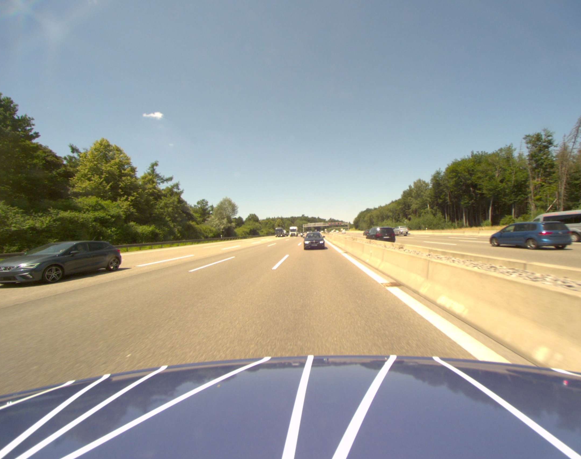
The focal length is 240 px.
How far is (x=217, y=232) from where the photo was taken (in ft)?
207

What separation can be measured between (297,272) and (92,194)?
1580 inches

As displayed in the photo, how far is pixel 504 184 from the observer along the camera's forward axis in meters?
61.7

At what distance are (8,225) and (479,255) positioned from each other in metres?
34.4

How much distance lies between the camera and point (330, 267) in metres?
10.6

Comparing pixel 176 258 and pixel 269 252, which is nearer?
pixel 176 258

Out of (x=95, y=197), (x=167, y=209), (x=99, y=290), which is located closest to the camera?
(x=99, y=290)

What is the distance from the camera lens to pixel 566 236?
10.9 metres

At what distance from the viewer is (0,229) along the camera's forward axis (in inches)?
852

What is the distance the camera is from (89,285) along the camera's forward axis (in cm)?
925

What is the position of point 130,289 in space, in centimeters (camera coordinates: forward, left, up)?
(831, 510, -193)

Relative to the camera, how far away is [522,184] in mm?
60728

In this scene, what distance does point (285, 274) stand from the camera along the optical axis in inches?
374

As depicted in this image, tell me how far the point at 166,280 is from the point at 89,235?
26.4 m

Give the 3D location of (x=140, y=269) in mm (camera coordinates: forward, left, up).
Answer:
(12804, 7335, -2024)

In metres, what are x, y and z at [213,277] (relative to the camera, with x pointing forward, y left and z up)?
(9.69, 2.91, -1.86)

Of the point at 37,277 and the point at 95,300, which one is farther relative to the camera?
the point at 37,277

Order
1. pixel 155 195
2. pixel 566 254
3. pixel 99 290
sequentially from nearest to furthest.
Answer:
pixel 99 290 → pixel 566 254 → pixel 155 195

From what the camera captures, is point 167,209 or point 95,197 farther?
point 167,209

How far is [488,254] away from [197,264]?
53.0 ft

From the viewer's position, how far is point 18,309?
6.54 m

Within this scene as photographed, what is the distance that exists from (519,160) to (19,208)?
315 ft

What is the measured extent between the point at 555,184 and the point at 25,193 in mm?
98058
